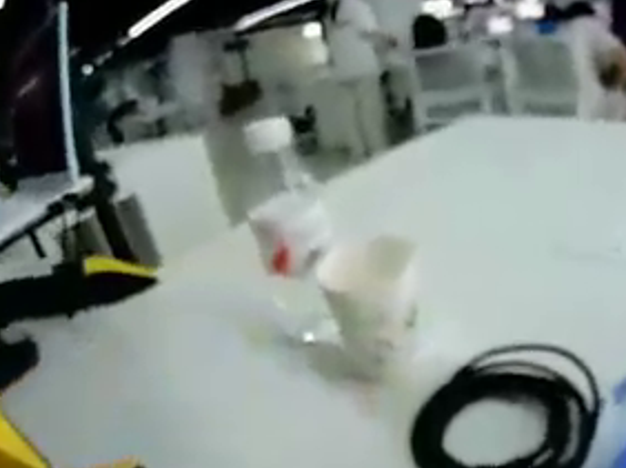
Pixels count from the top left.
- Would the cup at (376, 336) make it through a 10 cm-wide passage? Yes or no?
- Yes
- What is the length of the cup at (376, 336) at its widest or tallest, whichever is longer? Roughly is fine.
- Around 9 cm
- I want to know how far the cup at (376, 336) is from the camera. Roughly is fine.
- Around 30 cm
